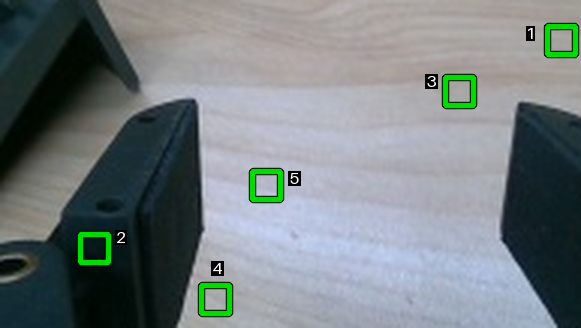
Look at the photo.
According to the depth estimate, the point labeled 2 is 7 centimeters from the camera.
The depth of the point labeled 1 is 19 centimeters.
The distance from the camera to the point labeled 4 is 16 centimeters.
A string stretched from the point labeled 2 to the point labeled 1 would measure 16 centimeters.
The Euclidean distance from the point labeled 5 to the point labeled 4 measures 3 centimeters.
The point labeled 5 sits 18 centimeters from the camera.
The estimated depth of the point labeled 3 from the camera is 18 centimeters.
